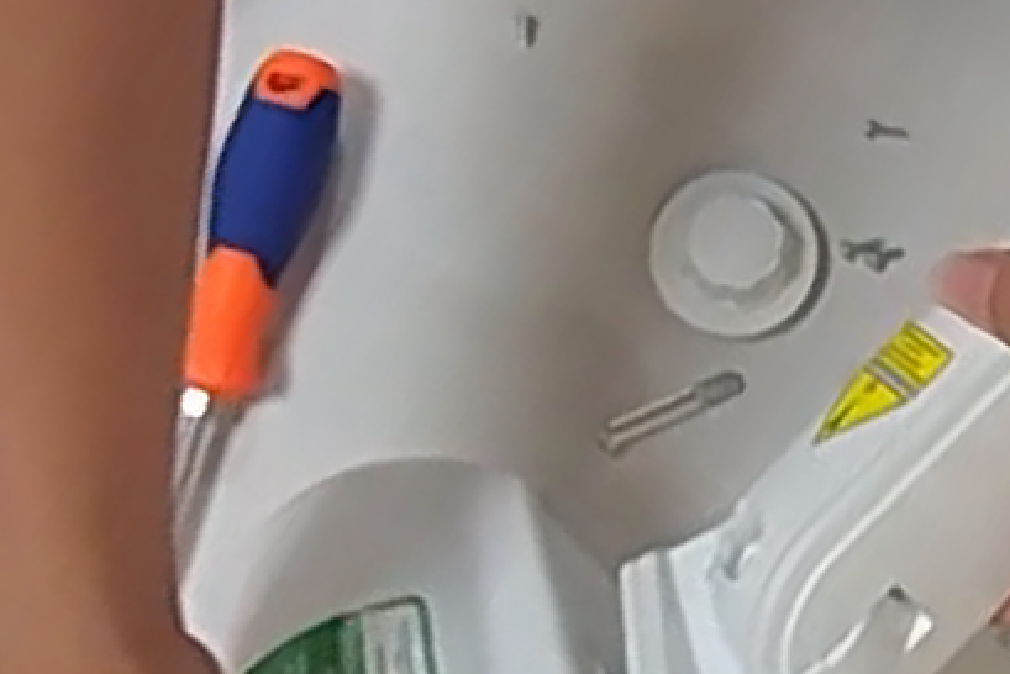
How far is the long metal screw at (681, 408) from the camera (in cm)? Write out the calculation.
Endpoints: (599, 447), (742, 374)
Real size: about 5.0 cm
Size in the image = sqrt((742 - 599)^2 + (447 - 374)^2) = 161 px
Focal length: about 1960 px
Distance from the camera = focal length * real size / size in the image = 1960 * 5.0 / 161 = 60.9 cm
